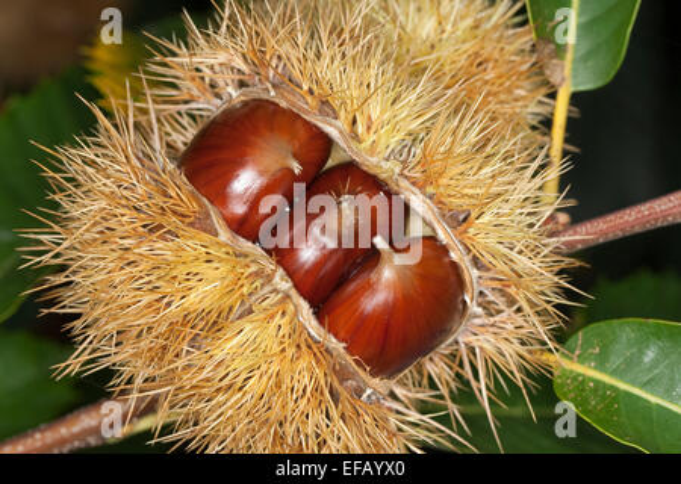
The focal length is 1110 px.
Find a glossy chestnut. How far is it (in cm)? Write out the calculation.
Position in the image: (253, 161)
Endpoints: (199, 191), (315, 126)
Apparent span = sqrt((315 - 199)^2 + (191 - 126)^2) = 133 px
Real span ≈ 2.4 cm
Depth = focal length * real span / apparent span = 1110 * 2.4 / 133 = 20.0 cm
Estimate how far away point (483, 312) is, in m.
0.210
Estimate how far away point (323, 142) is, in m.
0.205
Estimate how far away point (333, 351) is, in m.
0.200
